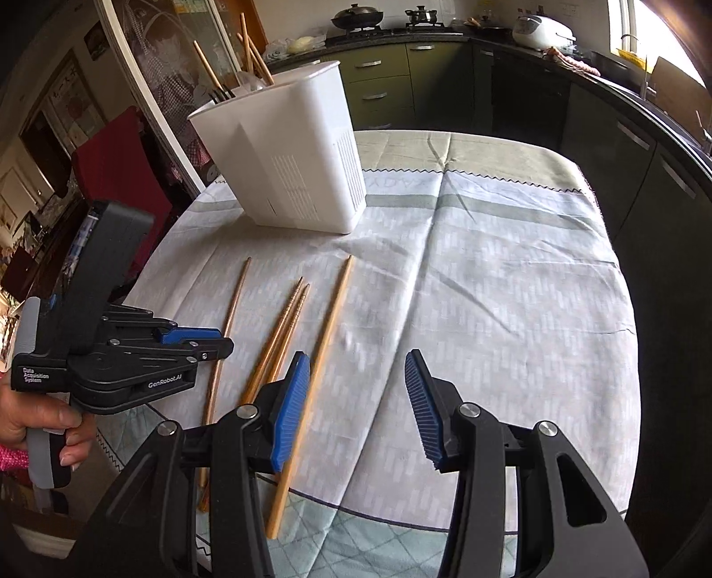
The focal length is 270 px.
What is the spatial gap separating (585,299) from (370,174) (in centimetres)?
27.8

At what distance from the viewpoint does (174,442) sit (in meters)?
0.058

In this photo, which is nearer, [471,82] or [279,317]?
[279,317]

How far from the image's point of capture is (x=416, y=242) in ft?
0.787

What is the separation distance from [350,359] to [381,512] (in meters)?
0.113

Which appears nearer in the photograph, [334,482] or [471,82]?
[334,482]

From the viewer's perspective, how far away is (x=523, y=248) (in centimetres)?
21.5

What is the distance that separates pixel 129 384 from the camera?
0.096 m

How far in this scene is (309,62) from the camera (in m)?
1.109

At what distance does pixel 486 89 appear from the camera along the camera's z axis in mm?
1063

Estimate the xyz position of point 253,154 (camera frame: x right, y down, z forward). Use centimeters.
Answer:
(-8.6, -12.1, 20.4)

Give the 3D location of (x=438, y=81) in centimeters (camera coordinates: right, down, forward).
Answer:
(49.9, -125.7, 120.3)

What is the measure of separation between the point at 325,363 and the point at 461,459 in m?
0.144

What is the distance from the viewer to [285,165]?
20.5cm

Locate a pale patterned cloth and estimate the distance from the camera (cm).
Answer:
(488, 285), 20.3 cm

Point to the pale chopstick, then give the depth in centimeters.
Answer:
(329, 329), 21.0 centimeters

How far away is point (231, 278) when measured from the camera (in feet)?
0.886

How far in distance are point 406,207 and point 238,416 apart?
0.831 feet

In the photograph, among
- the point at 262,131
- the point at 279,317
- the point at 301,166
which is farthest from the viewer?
the point at 279,317

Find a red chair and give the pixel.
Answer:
(120, 165)
